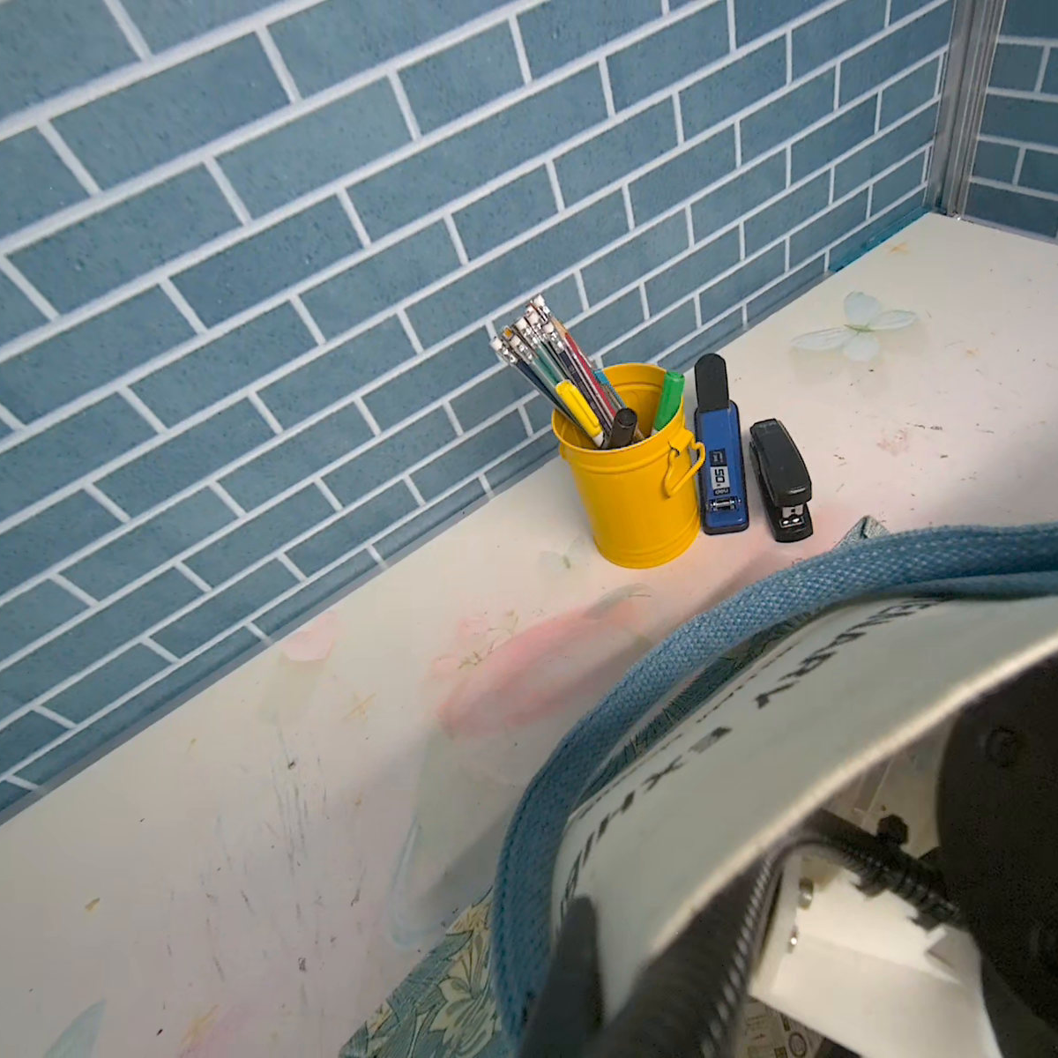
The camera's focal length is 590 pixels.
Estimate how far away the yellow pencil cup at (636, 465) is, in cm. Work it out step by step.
Physical span ≈ 9.1 cm
Edges: (578, 488), (696, 442)
Span in pixels = √((696 − 578)² + (488 − 442)²) = 127 px
Depth = focal length × physical span ÷ span in pixels = 590 × 9.1 ÷ 127 = 42.3 cm
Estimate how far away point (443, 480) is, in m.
0.56
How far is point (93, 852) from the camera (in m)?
0.44
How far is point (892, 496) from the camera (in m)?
0.47
